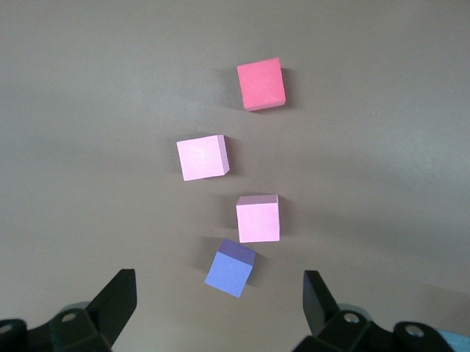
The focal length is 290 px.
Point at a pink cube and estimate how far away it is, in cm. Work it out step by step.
Pixel: (257, 210)
Endpoints: (256, 196), (259, 241)
Span in the image = sqrt((259 - 256)^2 + (241 - 196)^2) = 45 px
Physical span ≈ 7.1 cm
Distance = focal length * physical span / span in the image = 290 * 7.1 / 45 = 45.8 cm
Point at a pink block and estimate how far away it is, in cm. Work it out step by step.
Pixel: (261, 84)
Endpoints: (257, 61), (266, 107)
Span in the image = sqrt((266 - 257)^2 + (107 - 61)^2) = 47 px
Physical span ≈ 6.3 cm
Distance = focal length * physical span / span in the image = 290 * 6.3 / 47 = 38.9 cm
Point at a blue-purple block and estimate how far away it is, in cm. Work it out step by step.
Pixel: (233, 260)
Endpoints: (214, 260), (248, 275)
Span in the image = sqrt((248 - 214)^2 + (275 - 260)^2) = 37 px
Physical span ≈ 5.9 cm
Distance = focal length * physical span / span in the image = 290 * 5.9 / 37 = 46.2 cm
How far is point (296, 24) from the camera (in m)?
0.433
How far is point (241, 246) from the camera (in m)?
0.498
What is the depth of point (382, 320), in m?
0.496
